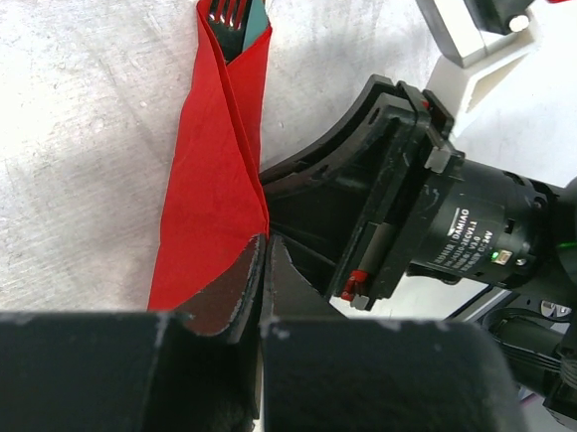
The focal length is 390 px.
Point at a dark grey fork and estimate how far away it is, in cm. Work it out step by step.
Pixel: (229, 19)
Opposite edges: (211, 2), (248, 11)
Apparent span = √((248 − 211)² + (11 − 2)²) = 38 px
Physical span ≈ 2.2 cm
Distance from the camera = focal length × physical span ÷ apparent span = 390 × 2.2 ÷ 38 = 22.6 cm
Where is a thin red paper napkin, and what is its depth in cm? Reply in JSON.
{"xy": [216, 211], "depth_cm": 16.6}
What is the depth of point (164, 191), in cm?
22.9
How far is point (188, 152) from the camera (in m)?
0.191
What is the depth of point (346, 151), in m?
0.167
